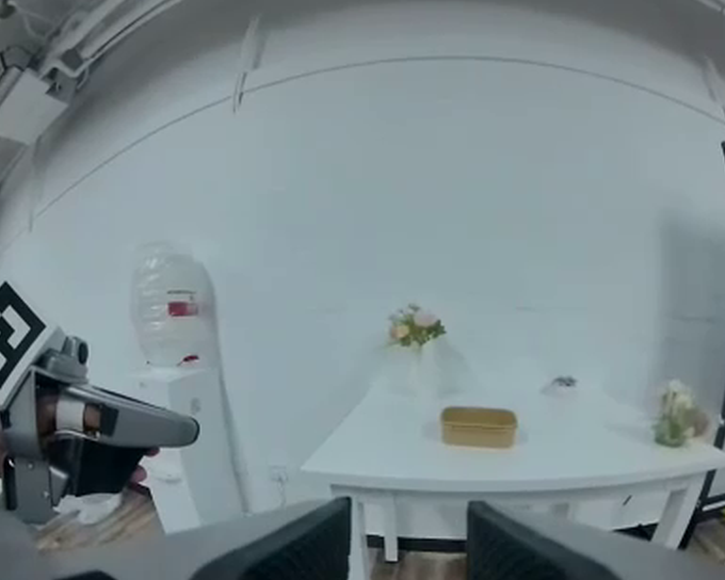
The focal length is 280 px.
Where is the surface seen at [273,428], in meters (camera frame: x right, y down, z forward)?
(-0.392, 0.564, 1.099)

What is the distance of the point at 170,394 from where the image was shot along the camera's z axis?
2.993 feet

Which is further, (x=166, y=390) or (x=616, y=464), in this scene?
(x=166, y=390)

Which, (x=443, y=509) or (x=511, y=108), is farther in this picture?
(x=511, y=108)

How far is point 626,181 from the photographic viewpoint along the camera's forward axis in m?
0.853

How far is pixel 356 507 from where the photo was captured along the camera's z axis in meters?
0.426

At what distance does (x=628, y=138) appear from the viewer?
34.11 inches

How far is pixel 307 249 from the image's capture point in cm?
113.2

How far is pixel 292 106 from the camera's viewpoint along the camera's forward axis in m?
1.240

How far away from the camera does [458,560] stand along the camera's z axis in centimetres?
79.3

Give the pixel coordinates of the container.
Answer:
(481, 426)

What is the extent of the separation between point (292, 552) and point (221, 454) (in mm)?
1341

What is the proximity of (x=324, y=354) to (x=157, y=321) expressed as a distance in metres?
0.673

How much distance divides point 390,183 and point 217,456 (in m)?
1.323

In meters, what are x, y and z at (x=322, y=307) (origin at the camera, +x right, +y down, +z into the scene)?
(-0.150, 0.065, 1.092)

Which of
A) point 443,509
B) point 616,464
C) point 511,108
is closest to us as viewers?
point 616,464

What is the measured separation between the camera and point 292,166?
1.193 metres

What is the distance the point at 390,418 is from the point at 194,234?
3.967 feet
